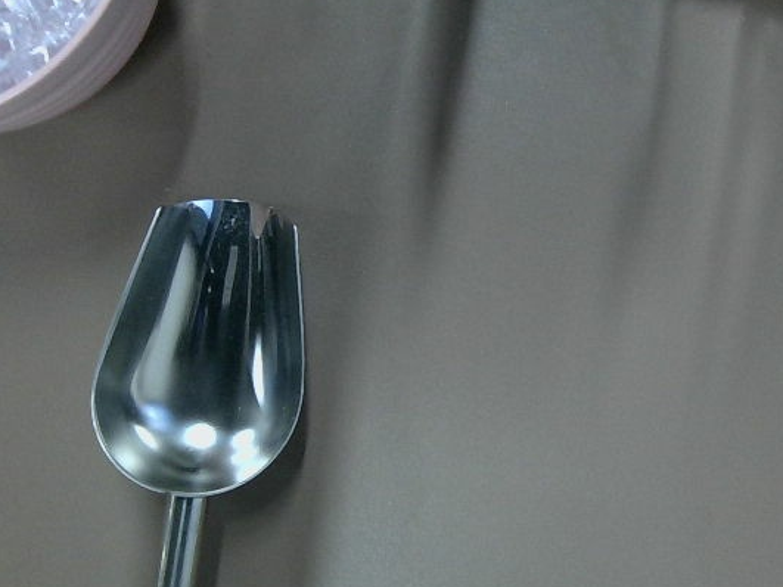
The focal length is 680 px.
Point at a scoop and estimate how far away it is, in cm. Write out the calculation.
Location: (202, 344)
Opposite edges: (99, 444), (288, 444)
Apparent size = 288 - 99 = 189 px
Physical size ~ 8.6 cm
Depth = focal length * physical size / apparent size = 680 * 8.6 / 189 = 30.9 cm
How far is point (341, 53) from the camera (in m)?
0.358
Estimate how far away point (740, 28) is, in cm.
36.3
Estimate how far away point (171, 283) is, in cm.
33.5
